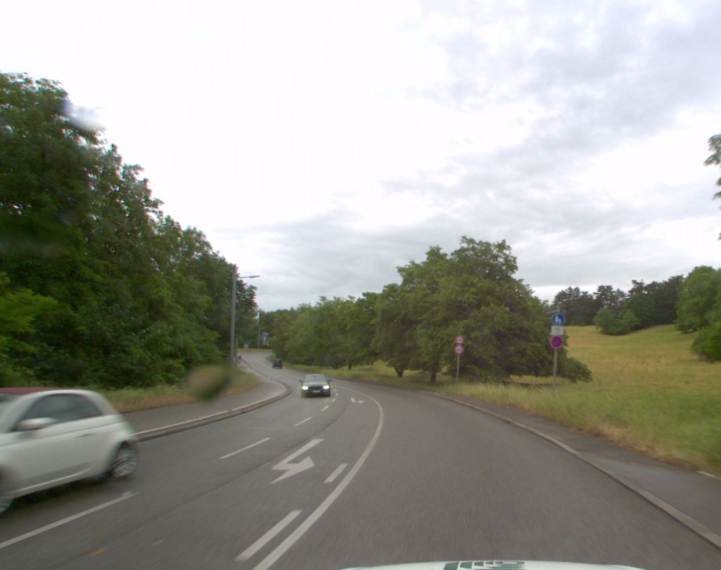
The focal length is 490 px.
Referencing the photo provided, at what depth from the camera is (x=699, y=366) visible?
1733 inches

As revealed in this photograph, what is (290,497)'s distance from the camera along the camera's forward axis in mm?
6391

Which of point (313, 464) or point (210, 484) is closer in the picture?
point (210, 484)

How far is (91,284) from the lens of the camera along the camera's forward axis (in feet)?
94.8

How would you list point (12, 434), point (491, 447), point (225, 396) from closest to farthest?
point (12, 434)
point (491, 447)
point (225, 396)

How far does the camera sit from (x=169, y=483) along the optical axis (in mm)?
7849

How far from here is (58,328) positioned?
26.6 meters

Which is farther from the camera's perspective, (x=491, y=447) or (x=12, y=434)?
(x=491, y=447)

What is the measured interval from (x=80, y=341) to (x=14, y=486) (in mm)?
23217

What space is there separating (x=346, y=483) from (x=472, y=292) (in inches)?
1212

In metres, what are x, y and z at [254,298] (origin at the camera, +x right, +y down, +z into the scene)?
(-12.71, 2.01, 69.10)

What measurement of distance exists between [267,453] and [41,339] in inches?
773

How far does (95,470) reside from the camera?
8.01 m

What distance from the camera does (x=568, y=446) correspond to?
8.75m

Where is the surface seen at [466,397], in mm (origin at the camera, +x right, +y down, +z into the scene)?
(5600, 5755, 25126)

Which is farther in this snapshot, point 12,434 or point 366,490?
point 12,434

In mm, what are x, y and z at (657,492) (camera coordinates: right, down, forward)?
(3666, 2489, 5226)

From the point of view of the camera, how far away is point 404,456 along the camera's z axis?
29.1ft

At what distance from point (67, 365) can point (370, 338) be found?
118ft

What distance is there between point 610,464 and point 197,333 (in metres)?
33.9

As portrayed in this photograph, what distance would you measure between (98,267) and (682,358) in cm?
5858

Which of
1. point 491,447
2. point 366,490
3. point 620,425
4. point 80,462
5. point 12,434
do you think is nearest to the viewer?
point 366,490

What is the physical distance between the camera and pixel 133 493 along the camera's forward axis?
24.0 ft
